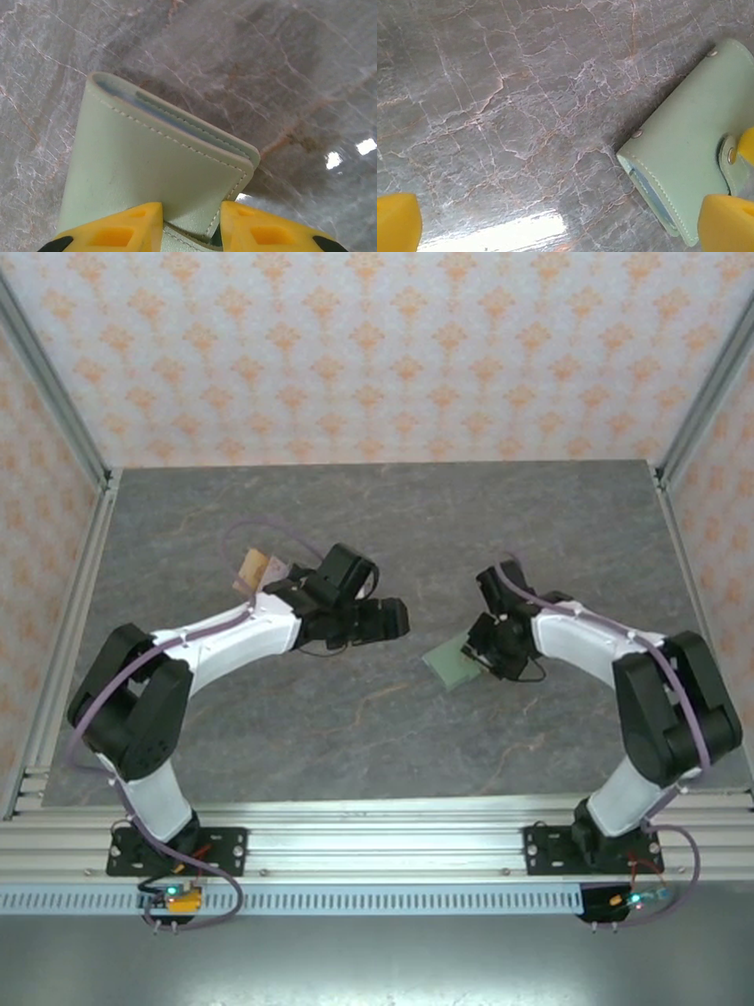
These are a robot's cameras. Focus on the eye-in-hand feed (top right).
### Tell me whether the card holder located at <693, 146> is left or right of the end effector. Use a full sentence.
The card holder located at <693, 146> is positioned to the gripper's right.

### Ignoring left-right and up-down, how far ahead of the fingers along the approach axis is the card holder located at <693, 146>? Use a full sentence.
In the pointing direction, the distance still to close between the jaws and the card holder located at <693, 146> is 9.0 centimeters.

